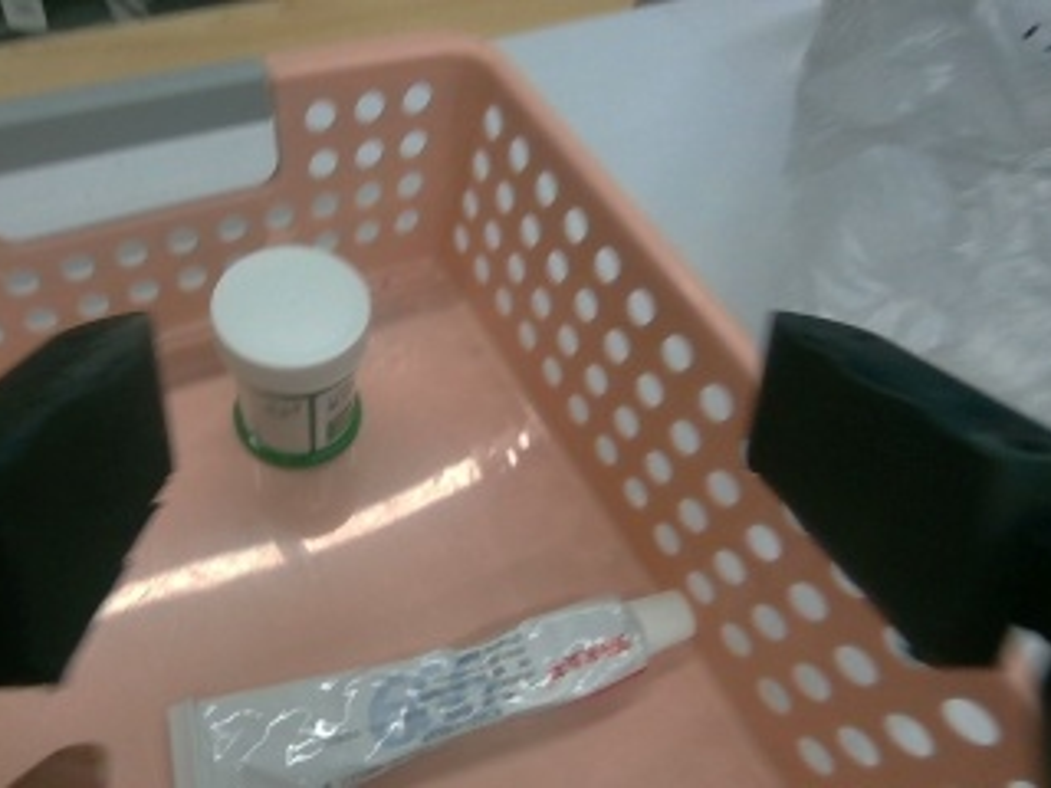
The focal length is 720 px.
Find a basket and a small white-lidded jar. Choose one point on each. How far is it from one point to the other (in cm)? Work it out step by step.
Basket: pixel (543, 484), depth ≈ 22.3 cm
Small white-lidded jar: pixel (290, 300), depth ≈ 18.1 cm
Difference across the image ≈ 8.8 cm
Depth difference = 22.3 - 18.1 = 4.2 cm
Distance = sqrt(difference across the image^2 + depth difference^2) = sqrt(8.8^2 + 4.2^2) = 9.8 cm
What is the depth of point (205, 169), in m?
0.28
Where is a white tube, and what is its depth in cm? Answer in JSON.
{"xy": [320, 730], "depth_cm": 16.8}
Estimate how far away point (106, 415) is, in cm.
8.0
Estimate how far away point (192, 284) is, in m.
0.23
